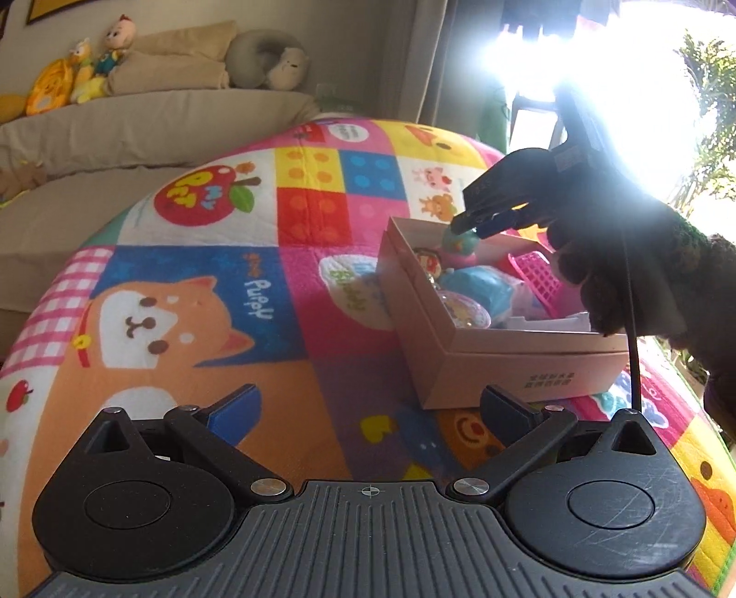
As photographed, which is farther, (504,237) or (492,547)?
(504,237)

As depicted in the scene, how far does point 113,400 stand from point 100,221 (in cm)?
61.4

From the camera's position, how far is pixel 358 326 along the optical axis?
11.41 inches

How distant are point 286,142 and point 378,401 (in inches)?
17.04

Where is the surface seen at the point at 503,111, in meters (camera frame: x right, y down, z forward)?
(0.619, -0.888, 1.324)

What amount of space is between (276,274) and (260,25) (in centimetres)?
124.4

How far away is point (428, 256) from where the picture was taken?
1.036 feet

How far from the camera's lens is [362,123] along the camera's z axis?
22.97 inches

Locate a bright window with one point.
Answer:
[621,83]

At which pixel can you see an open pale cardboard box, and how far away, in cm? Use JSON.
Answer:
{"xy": [479, 364], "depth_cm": 20.3}

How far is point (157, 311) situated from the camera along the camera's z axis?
250mm

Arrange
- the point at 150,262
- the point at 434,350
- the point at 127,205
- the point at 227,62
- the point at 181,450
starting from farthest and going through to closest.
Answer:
the point at 227,62 > the point at 127,205 > the point at 150,262 > the point at 434,350 > the point at 181,450

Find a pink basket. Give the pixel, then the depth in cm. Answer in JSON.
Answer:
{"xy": [538, 276], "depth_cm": 31.7}

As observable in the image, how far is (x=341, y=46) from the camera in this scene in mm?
1070

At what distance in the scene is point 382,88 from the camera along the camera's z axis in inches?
38.63

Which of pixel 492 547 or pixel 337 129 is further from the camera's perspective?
pixel 337 129

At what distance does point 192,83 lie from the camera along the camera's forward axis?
34.10 inches

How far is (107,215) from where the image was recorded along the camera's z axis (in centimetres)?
58.2

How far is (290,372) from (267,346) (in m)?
0.03

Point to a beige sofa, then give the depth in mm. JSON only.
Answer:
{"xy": [138, 124], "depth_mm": 850}

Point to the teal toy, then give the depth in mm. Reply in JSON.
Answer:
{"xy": [460, 244], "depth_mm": 331}

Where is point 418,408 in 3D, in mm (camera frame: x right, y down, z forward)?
(33, 70, 222)
